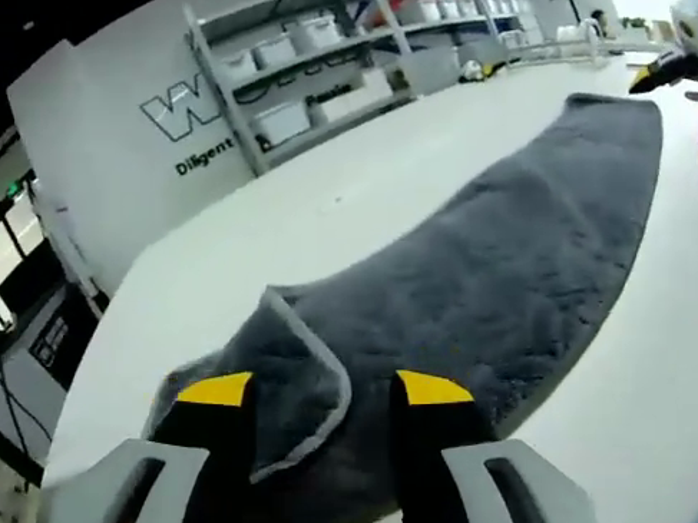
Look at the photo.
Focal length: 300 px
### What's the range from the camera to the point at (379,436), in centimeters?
12.2 cm

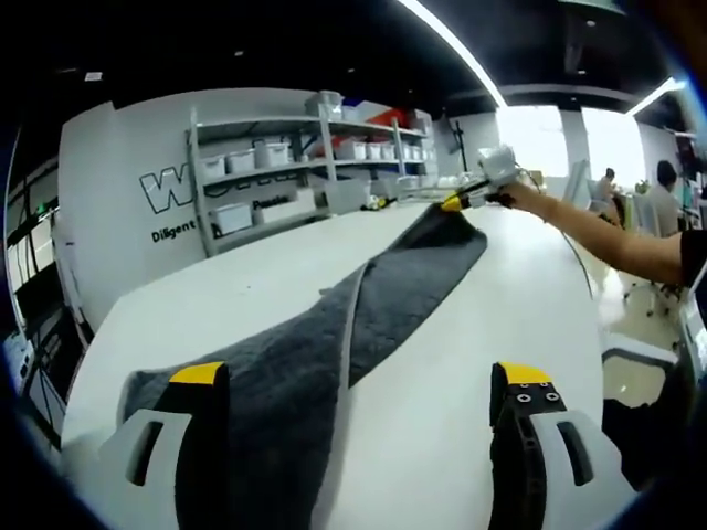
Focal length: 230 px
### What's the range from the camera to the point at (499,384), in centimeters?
8.4 cm

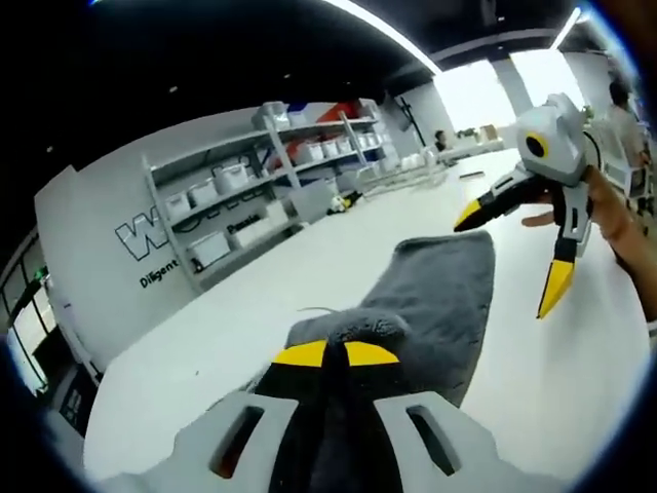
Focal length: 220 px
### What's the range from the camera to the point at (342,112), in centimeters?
321.6 cm

